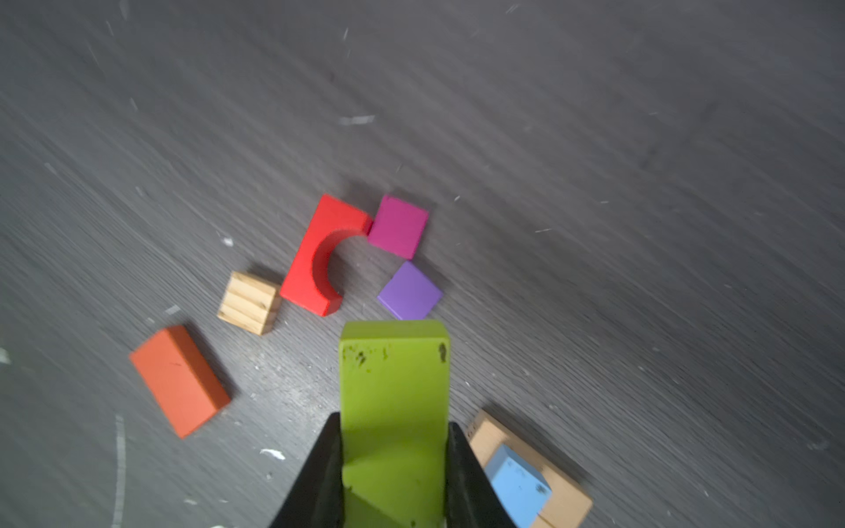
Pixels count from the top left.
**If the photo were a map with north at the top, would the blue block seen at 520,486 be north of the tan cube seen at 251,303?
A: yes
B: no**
B

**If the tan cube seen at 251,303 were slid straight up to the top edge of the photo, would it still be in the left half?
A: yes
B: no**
A

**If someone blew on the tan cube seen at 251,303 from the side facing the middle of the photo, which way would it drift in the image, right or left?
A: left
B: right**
A

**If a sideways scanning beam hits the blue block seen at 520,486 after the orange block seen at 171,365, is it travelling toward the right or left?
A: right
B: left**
A

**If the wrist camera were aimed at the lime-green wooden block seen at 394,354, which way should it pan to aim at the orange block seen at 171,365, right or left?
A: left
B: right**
A

